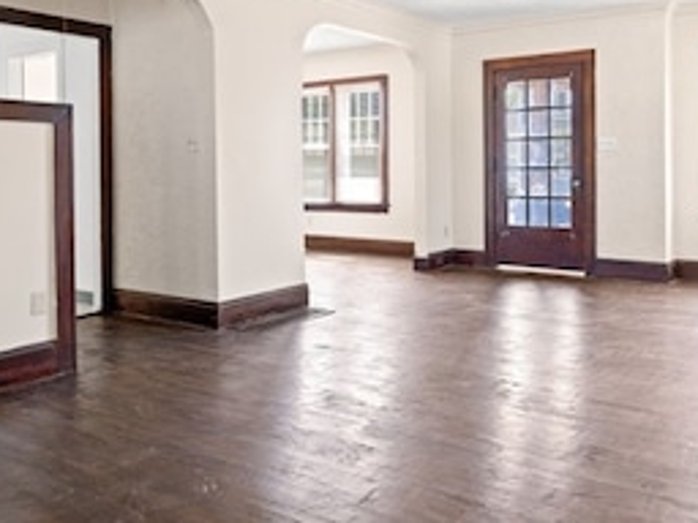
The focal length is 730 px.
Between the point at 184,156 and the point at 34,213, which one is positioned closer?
the point at 34,213

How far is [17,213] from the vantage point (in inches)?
157

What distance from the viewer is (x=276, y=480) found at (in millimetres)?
2801

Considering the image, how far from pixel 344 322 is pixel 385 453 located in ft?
8.13

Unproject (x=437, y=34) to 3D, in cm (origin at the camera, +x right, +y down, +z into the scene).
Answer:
(99, -254, 774)

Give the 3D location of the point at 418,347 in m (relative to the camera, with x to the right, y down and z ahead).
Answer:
(0.45, 0.52, 4.68)

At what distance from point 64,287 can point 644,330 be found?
3.71 meters

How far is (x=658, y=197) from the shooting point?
6.85 meters

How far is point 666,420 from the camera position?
3.29 meters

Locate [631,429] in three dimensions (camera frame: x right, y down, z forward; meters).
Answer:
(1.23, 0.71, 3.21)

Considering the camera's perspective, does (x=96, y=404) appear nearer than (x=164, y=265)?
Yes

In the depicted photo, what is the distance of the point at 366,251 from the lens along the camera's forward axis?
9.35 m

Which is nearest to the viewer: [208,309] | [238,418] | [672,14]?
[238,418]

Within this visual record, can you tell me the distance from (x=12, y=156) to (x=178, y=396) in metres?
1.55

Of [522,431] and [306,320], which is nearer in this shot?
[522,431]

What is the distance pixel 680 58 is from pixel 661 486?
17.7 ft

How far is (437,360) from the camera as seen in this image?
4358 mm

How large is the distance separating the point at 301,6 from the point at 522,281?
3.37 metres

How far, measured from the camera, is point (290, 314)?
5769 millimetres

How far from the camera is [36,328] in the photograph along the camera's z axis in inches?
162

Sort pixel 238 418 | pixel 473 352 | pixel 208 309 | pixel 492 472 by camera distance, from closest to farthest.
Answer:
1. pixel 492 472
2. pixel 238 418
3. pixel 473 352
4. pixel 208 309

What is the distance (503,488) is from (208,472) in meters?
1.10

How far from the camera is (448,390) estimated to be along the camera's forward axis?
380 centimetres
